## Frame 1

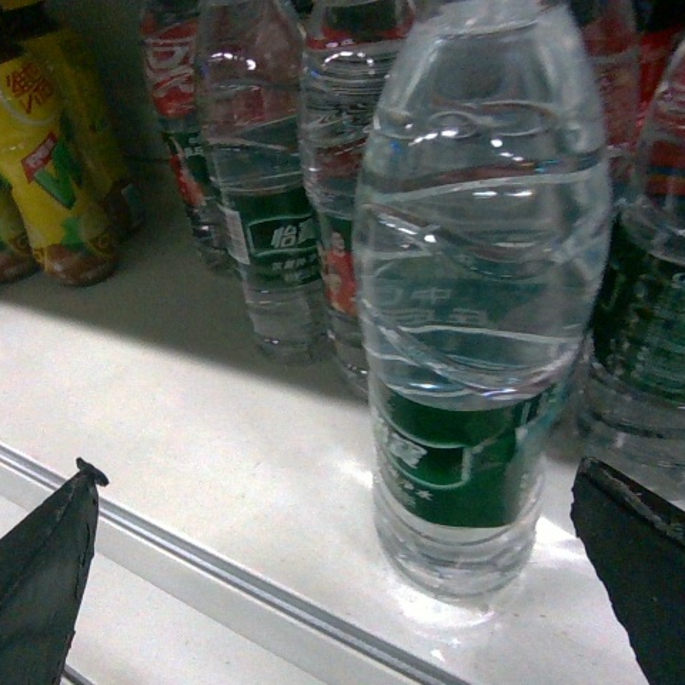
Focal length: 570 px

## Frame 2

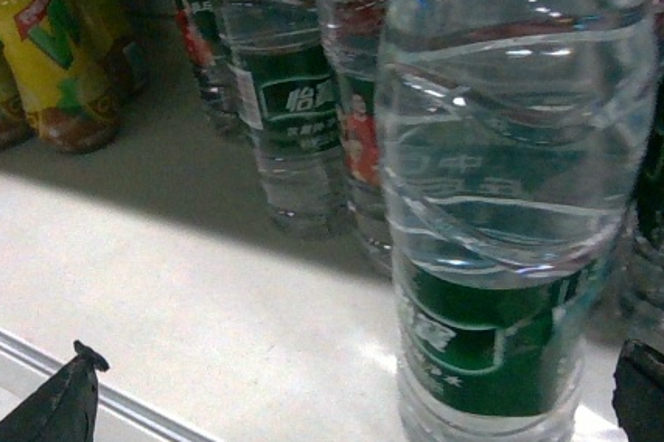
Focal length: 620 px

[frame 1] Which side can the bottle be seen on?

right

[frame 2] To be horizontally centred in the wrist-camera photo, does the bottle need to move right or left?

left

